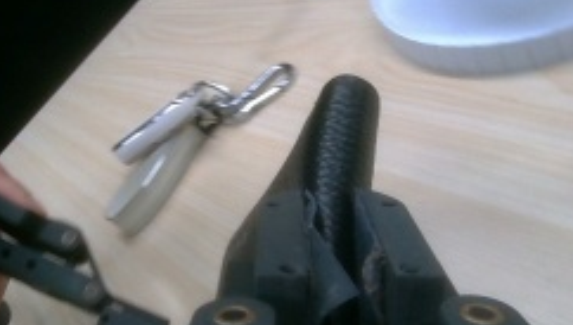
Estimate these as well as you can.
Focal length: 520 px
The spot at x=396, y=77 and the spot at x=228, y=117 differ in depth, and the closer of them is the spot at x=396, y=77.
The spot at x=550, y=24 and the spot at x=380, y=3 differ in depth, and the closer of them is the spot at x=550, y=24.
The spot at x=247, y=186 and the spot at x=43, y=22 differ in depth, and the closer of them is the spot at x=247, y=186.
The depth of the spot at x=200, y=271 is 9.3 in.
